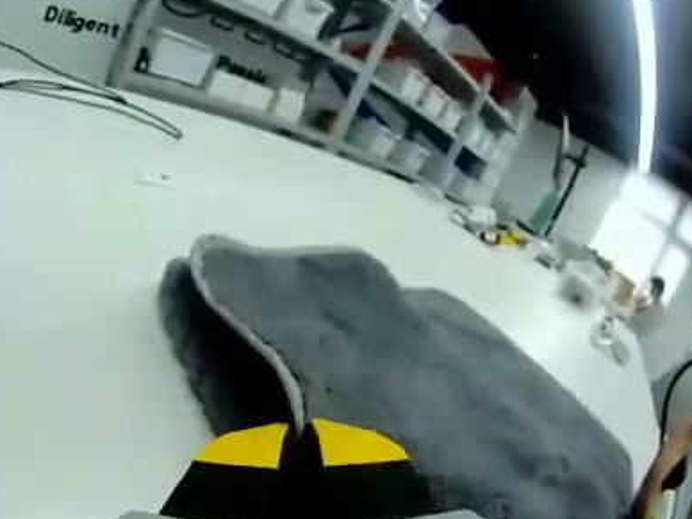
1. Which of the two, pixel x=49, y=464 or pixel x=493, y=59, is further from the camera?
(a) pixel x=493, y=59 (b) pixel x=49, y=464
a
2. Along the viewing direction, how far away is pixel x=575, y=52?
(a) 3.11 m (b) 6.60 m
a
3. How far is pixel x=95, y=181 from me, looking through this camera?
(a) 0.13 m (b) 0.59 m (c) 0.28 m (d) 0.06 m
c
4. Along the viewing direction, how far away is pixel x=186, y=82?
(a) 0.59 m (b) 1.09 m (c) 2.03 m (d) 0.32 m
c
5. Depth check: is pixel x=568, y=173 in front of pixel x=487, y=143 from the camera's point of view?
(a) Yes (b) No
b
